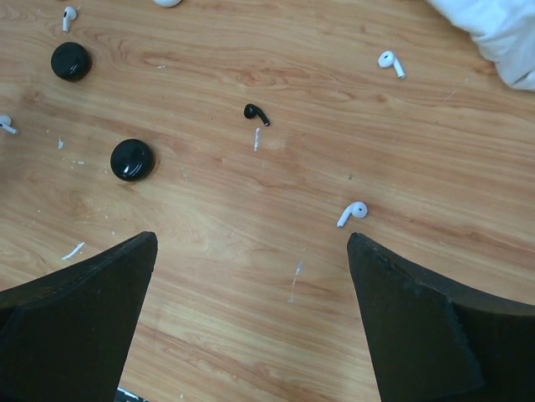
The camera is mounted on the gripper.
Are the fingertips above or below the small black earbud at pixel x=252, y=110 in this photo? below
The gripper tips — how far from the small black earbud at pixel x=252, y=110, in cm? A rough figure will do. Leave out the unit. 23
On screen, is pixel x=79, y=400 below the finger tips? yes
